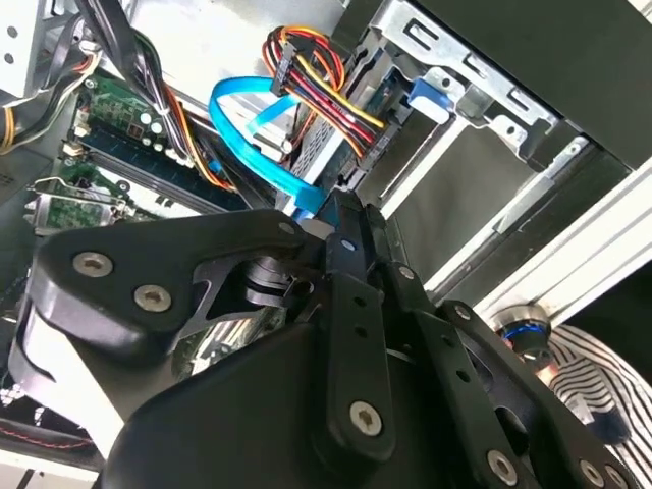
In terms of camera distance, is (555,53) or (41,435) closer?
(555,53)

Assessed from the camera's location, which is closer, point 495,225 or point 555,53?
point 555,53

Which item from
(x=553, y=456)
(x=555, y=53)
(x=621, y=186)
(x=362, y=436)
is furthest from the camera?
(x=621, y=186)

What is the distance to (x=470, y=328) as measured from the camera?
0.367 ft

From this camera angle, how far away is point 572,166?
16.4cm

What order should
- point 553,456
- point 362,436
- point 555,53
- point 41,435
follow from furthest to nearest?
point 41,435
point 555,53
point 553,456
point 362,436

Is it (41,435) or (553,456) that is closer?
(553,456)

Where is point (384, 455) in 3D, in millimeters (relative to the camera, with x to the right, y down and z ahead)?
(9, 32, 60)

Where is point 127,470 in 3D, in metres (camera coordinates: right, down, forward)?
(-0.025, 0.028, 0.050)

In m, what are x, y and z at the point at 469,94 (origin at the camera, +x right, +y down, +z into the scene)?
(0.058, -0.059, 0.161)

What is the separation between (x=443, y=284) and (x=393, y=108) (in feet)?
0.30

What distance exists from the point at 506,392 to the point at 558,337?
23.98 inches

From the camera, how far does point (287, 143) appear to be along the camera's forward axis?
25.6 cm

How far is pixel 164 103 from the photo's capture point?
24.0 centimetres

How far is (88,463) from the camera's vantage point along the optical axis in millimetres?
317

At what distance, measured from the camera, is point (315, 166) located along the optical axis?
190 mm

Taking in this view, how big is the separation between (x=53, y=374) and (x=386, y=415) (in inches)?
2.27

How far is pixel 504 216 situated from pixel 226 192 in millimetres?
220

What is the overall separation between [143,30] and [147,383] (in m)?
0.30

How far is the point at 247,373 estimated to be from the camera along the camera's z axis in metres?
0.07

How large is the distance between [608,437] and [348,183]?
0.57 meters

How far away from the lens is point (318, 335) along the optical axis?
0.08m

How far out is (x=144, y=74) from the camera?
0.747 ft
